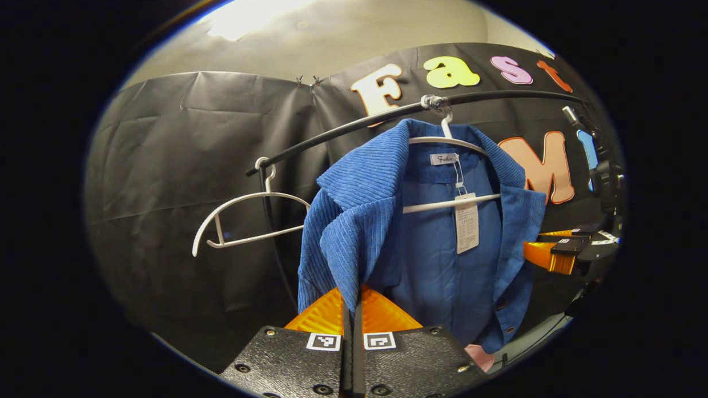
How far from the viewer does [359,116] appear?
2.350 ft

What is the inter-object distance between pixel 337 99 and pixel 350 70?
0.765 ft

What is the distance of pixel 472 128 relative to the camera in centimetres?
19.6

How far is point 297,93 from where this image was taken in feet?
2.551

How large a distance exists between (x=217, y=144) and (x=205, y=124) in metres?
0.101

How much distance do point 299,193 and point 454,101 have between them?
0.571 metres

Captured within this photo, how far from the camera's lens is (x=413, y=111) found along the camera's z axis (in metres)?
0.229

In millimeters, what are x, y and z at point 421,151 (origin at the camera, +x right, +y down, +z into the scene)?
(82, -65, 203)

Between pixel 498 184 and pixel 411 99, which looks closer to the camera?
pixel 498 184

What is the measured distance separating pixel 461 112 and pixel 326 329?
69.6 centimetres

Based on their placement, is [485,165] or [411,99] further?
[411,99]

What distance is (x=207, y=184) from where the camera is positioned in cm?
39.0

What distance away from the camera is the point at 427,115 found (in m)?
0.560

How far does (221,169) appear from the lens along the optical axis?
0.431 metres

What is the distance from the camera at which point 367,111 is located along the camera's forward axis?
2.268 ft

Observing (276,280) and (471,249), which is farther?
(276,280)

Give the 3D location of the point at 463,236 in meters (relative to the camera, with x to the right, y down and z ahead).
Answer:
(0.146, 0.056, 0.206)

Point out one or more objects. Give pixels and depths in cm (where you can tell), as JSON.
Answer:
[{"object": "white hanger", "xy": [446, 129]}, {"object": "dark rail", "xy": [358, 124], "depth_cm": 26.0}, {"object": "paper tag", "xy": [466, 222], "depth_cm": 20.6}, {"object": "blue corduroy jacket", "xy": [353, 232]}, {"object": "pale ceiling", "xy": [330, 37]}]
